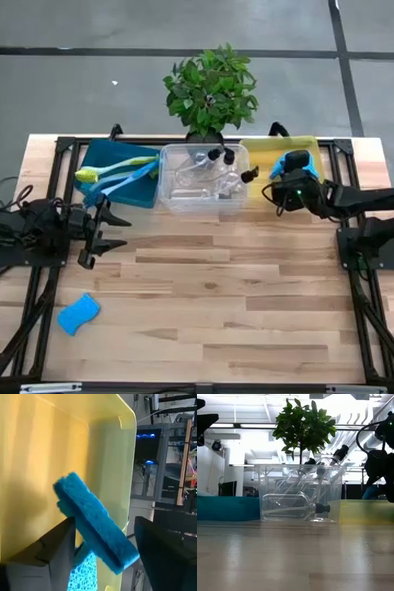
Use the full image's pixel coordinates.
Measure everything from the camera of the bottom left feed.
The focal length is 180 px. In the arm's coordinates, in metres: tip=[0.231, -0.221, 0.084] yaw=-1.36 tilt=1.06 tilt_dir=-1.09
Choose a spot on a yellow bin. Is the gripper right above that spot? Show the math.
Yellow bin: pixel (22, 459)
Spot straight below the gripper: (106, 522)
Offset right in the image ≈ 0.012 m (measured parallel to the ground, though from here the point appears left of the landing spot)
Offset up in the image ≈ 0.041 m
Image right, in the arm's axes = (cos(yaw), sin(yaw)) = (cos(-1.36), sin(-1.36)) = (0.209, -0.978)
Image up, in the arm's axes = (-sin(yaw), cos(yaw)) = (0.978, 0.209)
Move = offset right · image right + offset up · image up = 0.012 · (0.209, -0.978) + 0.041 · (0.978, 0.209) = (0.043, -0.003) m
Goal = tip + move = (0.231, -0.221) + (0.043, -0.003) = (0.274, -0.224) m
Distance to move = √(0.043² + (-0.003)²) = 0.043 m
Lined up (within 0.02 m)? 0.043 ≥ 0.02, so no
